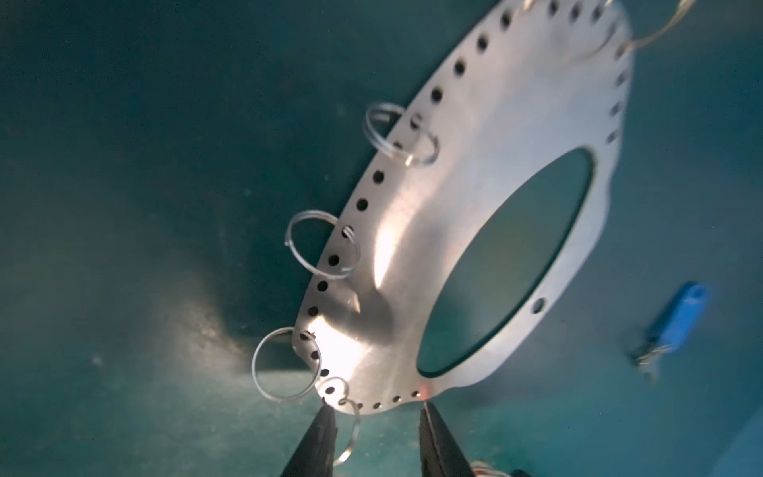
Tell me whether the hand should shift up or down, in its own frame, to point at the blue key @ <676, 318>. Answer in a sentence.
For pointing at the blue key @ <676, 318>, the required vertical shift in the gripper's own frame is down.

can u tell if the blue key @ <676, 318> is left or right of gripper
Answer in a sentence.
The side of the gripper that the blue key @ <676, 318> is on is the right.

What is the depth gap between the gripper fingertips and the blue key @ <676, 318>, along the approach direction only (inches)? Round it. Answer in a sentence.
The forward distance from the fingertips along the approach axis to the blue key @ <676, 318> is 3 inches.

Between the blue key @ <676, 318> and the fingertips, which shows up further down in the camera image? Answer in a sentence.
The fingertips are further down in the camera image.

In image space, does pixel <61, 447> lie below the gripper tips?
Yes.

